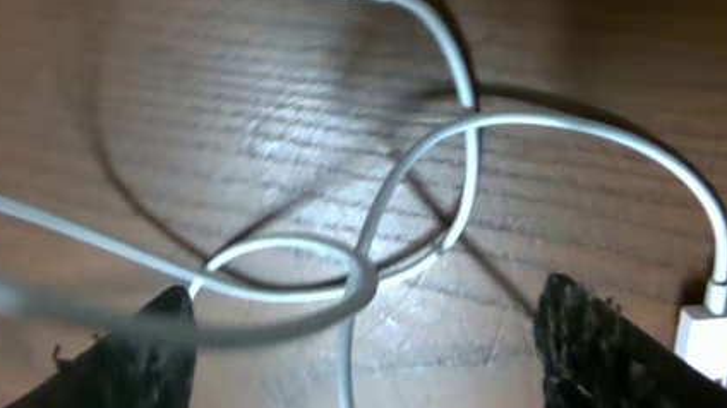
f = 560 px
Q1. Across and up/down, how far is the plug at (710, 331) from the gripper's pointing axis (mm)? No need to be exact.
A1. right by 88 mm / down by 29 mm

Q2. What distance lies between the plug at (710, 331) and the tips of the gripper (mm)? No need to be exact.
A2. 99 mm

